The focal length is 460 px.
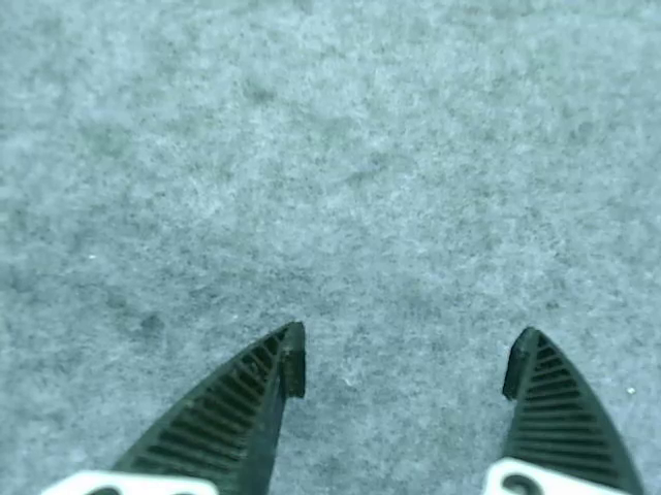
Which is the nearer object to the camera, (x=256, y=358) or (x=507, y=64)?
(x=256, y=358)

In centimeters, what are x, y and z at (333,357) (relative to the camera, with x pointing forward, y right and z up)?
(13.4, -0.3, -3.2)

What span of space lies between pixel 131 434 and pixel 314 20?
0.432 feet

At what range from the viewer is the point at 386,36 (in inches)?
5.63

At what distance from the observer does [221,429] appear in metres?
0.089

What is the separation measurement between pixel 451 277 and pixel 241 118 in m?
0.078

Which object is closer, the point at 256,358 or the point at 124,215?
the point at 256,358

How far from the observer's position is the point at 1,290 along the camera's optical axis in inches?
5.11

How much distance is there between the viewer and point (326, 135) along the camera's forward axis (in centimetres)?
13.9

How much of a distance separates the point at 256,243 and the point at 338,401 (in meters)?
0.051

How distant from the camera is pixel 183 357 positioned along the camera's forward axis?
0.431ft

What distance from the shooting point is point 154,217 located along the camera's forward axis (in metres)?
0.133

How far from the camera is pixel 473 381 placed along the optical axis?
0.136 m

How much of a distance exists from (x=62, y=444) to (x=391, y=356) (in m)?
0.094

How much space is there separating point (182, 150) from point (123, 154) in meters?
0.017

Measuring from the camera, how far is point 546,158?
5.64 inches

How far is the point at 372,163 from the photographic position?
0.456 ft

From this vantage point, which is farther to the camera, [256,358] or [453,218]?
[453,218]

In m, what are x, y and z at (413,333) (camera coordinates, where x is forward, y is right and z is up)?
(0.136, 0.021, -0.025)

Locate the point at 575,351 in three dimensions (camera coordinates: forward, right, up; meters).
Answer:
(0.139, 0.069, -0.031)

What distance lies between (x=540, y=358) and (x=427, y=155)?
0.066 m
